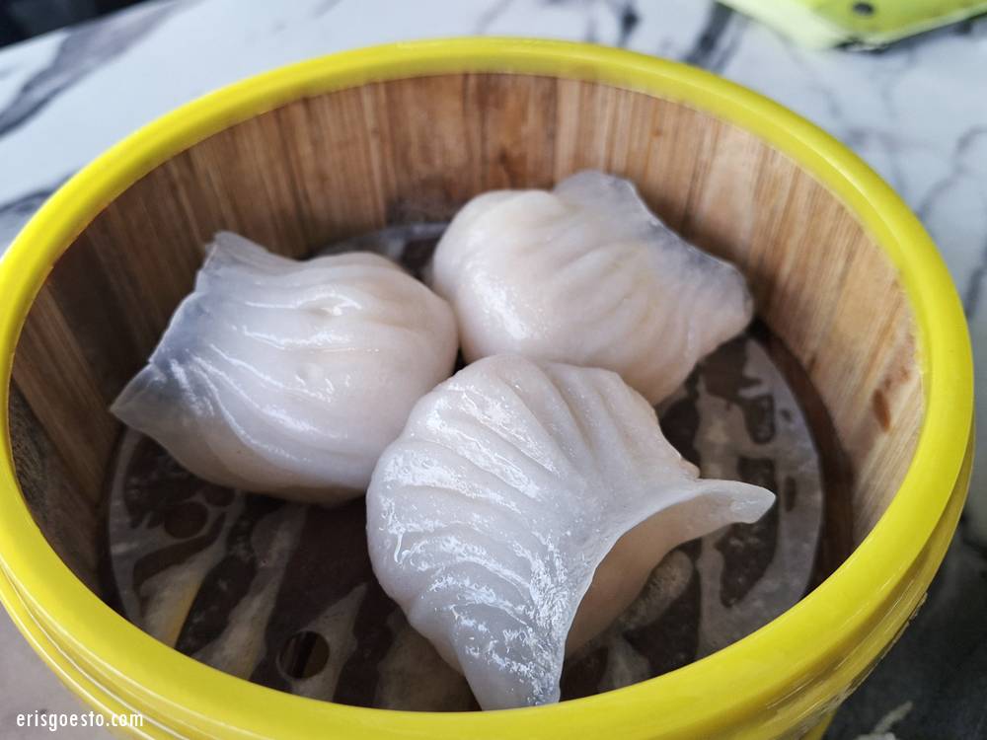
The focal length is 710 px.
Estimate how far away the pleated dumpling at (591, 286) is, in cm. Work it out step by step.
Edge pixels: (434, 248), (751, 320)
True span ≈ 7.0 cm
Span in the image = √((751 − 434)² + (320 − 248)²) = 325 px
Distance from the camera = focal length × true span ÷ span in the image = 710 × 7.0 ÷ 325 = 15.3 cm
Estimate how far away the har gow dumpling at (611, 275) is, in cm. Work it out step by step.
Edge pixels: (436, 246), (751, 320)
True span ≈ 7.0 cm
Span in the image = √((751 − 436)² + (320 − 246)²) = 324 px
Distance from the camera = focal length × true span ÷ span in the image = 710 × 7.0 ÷ 324 = 15.3 cm
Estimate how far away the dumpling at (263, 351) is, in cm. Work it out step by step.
Edge pixels: (371, 253), (230, 488)
True span ≈ 5.5 cm
Span in the image = √((371 − 230)² + (488 − 253)²) = 274 px
Distance from the camera = focal length × true span ÷ span in the image = 710 × 5.5 ÷ 274 = 14.3 cm
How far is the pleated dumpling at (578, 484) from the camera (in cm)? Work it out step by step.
Edge pixels: (409, 623), (650, 405)
True span ≈ 5.5 cm
Span in the image = √((650 − 409)² + (623 − 405)²) = 325 px
Distance from the camera = focal length × true span ÷ span in the image = 710 × 5.5 ÷ 325 = 12.0 cm
